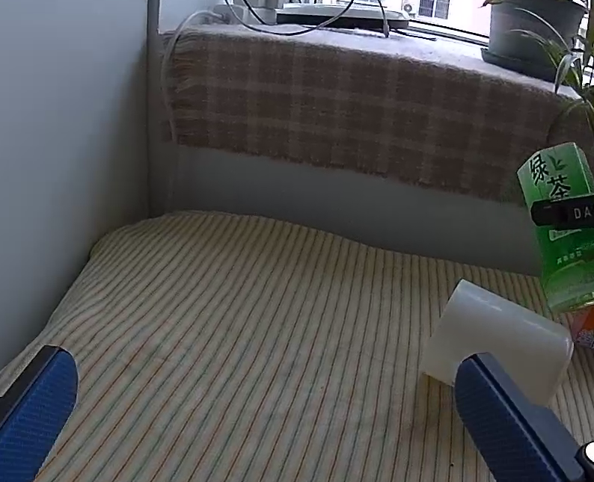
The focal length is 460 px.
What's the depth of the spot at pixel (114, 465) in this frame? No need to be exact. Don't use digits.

twenty-three centimetres

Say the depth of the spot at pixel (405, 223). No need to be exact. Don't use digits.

fifty-two centimetres

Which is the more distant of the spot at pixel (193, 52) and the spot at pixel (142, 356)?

the spot at pixel (193, 52)

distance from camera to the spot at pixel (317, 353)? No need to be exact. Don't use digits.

thirty-four centimetres

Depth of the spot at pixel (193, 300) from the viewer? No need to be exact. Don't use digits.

thirty-seven centimetres

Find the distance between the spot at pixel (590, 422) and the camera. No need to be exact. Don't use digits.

twenty-nine centimetres

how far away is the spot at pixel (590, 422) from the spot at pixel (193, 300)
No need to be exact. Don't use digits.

thirty-four centimetres

